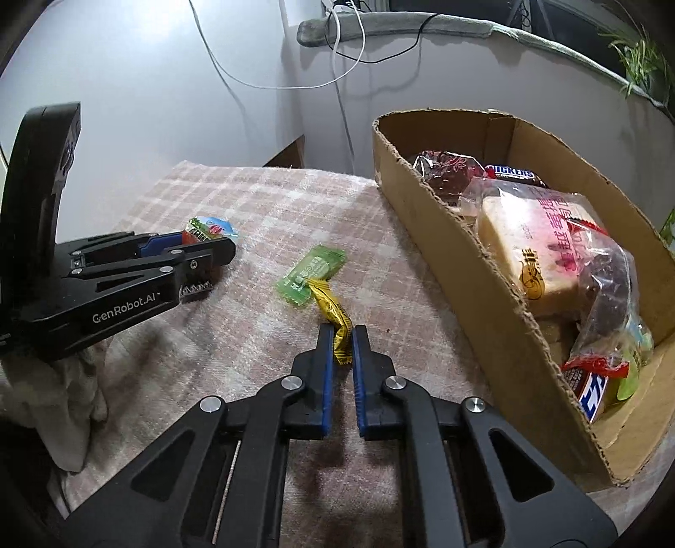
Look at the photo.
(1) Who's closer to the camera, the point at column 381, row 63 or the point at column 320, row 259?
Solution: The point at column 320, row 259
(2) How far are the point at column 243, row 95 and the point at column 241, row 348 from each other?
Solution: 49.6 centimeters
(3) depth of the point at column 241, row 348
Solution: 13.5 centimeters
